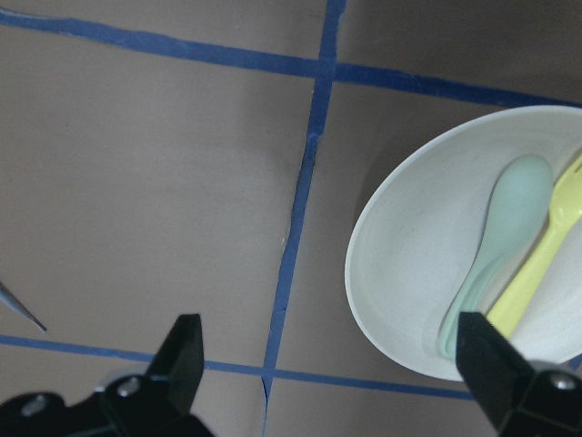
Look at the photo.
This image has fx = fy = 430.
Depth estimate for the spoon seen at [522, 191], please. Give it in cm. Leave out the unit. 25.6
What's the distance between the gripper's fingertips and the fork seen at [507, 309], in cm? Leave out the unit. 19.2
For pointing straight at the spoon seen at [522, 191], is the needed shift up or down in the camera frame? up
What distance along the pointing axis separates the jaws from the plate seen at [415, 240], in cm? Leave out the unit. 13.1
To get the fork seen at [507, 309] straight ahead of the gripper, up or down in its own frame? down
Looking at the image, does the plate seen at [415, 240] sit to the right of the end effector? Yes
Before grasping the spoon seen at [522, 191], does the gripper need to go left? No
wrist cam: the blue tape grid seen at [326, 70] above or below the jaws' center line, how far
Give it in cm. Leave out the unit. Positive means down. -10.2
